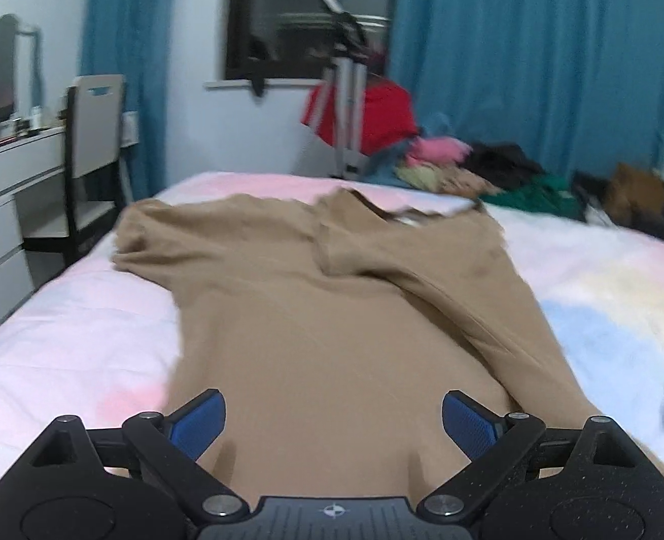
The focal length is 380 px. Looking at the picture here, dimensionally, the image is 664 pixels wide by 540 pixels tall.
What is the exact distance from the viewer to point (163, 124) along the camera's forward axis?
1.583 meters

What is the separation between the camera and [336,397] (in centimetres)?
23.7

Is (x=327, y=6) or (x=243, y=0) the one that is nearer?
(x=327, y=6)

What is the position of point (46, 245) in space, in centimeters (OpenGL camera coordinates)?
(-99.5, 10.8, -104.9)

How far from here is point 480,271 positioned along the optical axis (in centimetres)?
39.9

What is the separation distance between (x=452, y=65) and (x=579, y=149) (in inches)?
28.57

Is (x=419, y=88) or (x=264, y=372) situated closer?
(x=264, y=372)

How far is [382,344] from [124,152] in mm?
1744

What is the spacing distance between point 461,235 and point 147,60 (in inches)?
65.86

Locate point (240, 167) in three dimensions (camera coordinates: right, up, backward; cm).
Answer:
(-42.5, 47.9, -168.9)

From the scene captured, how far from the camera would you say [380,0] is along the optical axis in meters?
1.394

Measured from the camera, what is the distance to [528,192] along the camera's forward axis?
1.199 metres

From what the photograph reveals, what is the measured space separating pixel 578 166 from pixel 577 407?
1736 mm

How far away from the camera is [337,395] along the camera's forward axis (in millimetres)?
239

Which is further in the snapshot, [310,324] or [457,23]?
[457,23]

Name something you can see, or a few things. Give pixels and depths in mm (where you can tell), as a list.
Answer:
- pastel bedspread [78,336]: 269 mm
- tan T-shirt [332,316]: 313 mm
- tripod [347,102]
- chair [88,153]: 1035 mm

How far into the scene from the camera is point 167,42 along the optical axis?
1407mm

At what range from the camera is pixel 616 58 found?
1207 millimetres
